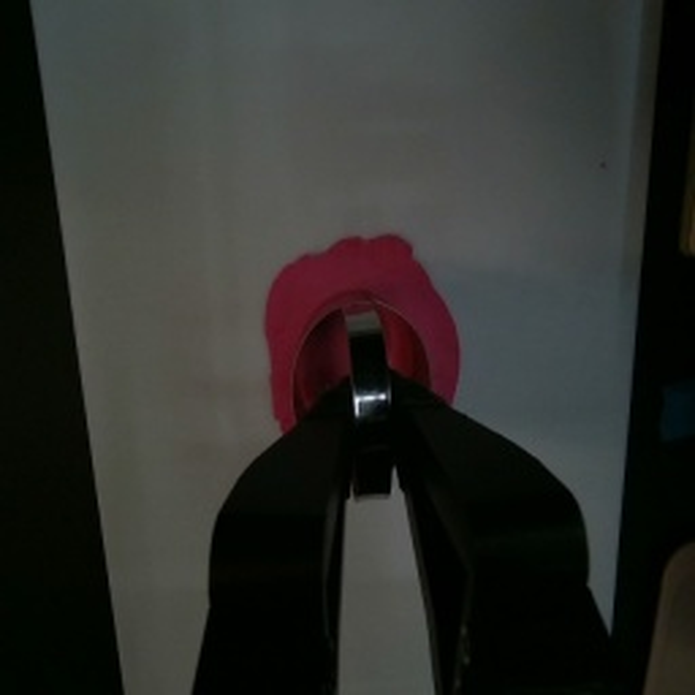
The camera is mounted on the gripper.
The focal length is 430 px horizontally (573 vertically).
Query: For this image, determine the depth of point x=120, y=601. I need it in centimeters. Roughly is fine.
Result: 24 cm
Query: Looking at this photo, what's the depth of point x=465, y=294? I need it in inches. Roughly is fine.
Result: 9 in
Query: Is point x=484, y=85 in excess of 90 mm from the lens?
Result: yes
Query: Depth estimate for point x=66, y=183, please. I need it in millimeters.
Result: 208 mm
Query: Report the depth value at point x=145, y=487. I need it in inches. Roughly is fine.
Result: 9 in
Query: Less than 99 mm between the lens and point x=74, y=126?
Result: no
